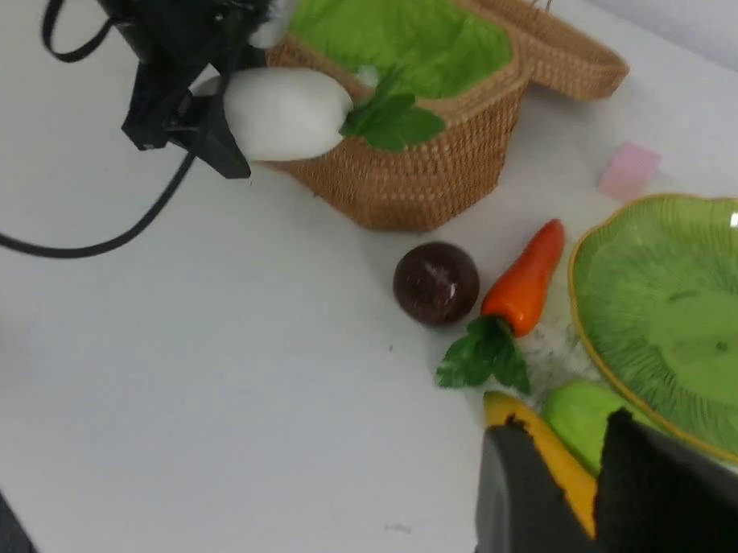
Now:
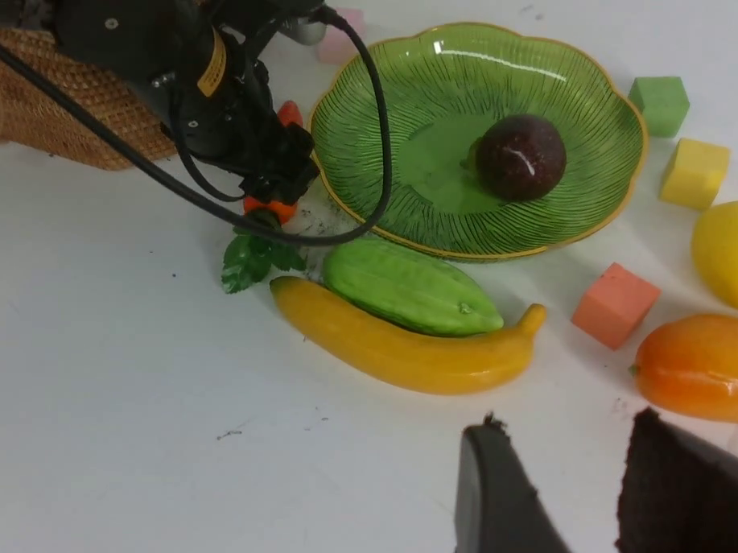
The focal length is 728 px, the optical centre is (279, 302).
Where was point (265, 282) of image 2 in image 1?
[479, 391]
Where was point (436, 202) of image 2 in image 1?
[680, 375]
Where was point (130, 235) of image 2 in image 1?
[361, 294]
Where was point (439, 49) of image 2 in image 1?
[736, 222]
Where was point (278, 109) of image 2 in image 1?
[544, 223]
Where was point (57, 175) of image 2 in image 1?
[312, 216]
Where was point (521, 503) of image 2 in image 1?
on the gripper
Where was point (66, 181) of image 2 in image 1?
[318, 224]
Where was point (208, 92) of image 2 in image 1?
moved
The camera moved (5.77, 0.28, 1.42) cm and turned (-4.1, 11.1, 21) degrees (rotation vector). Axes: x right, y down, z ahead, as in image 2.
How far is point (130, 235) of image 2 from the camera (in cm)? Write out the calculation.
Same point in image 1: (361, 294)
Lens distortion: small
Without the rotation = (361, 294) rotated by (4.1, -11.1, -21) degrees = (205, 240)
Shift in x = 205 - 130 = 75 px
Pixels from centre = 205 - 279 = -74 px
Depth = (focal length · move right - pixels from centre · move ahead) / shift = (728 · 5.77 - (-74) · 1.42) / 75 = (4200.56 - (-105.08)) / 75 = 4305.64 / 75 = 57.4 cm
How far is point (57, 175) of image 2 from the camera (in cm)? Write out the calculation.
Same point in image 1: (312, 216)
Lens distortion: small
Without the rotation = (312, 216) rotated by (4.1, -11.1, -21) degrees = (129, 182)
Shift in x = 129 - 57 = 72 px
Pixels from centre = 129 - 279 = -150 px
Depth = (focal length · move right - pixels from centre · move ahead) / shift = (728 · 5.77 - (-150) · 1.42) / 72 = (4200.56 - (-213)) / 72 = 4413.56 / 72 = 61.3 cm
